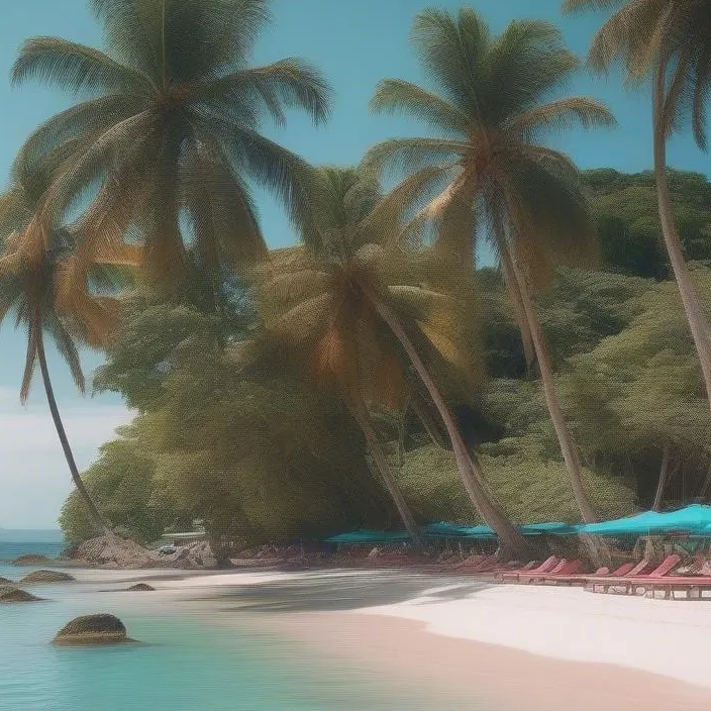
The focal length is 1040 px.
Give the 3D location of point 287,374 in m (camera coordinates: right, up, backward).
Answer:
(-2.20, -0.61, -33.45)

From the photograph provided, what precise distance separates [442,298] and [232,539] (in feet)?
51.8

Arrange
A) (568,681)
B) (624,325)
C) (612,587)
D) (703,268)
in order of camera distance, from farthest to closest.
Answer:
(624,325)
(703,268)
(612,587)
(568,681)

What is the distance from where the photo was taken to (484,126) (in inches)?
964

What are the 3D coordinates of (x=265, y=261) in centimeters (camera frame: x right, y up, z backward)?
(-219, 227, -2512)

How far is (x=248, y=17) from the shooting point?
2475 centimetres

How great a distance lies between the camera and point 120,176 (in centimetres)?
2292

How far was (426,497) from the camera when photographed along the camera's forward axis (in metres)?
35.8

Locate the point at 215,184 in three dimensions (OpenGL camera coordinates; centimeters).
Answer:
(-319, 389, -2373)

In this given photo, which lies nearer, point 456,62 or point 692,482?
point 456,62

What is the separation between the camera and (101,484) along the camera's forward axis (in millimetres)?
52008

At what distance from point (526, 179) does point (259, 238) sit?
252 inches

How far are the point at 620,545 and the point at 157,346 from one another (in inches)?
630

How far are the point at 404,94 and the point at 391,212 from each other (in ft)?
9.01

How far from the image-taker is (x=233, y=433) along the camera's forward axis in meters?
32.0

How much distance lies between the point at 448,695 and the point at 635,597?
9.06m

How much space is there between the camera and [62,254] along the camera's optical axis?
120 feet

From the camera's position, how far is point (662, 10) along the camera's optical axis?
68.3ft

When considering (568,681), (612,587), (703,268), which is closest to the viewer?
(568,681)

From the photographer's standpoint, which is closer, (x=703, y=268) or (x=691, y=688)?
(x=691, y=688)

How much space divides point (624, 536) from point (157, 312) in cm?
1639

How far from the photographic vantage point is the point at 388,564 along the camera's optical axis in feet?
106

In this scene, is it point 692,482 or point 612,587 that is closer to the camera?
point 612,587
